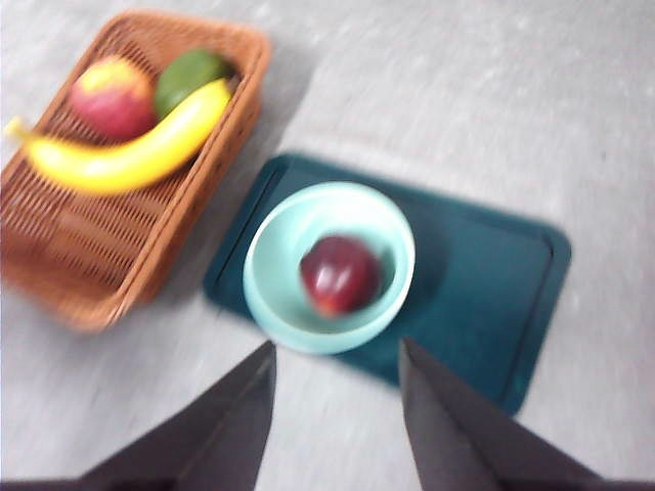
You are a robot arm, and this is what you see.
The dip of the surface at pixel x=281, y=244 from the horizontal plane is 65°.
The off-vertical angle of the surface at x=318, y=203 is 34°.
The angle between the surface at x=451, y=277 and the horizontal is 2°.
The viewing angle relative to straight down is 25°.
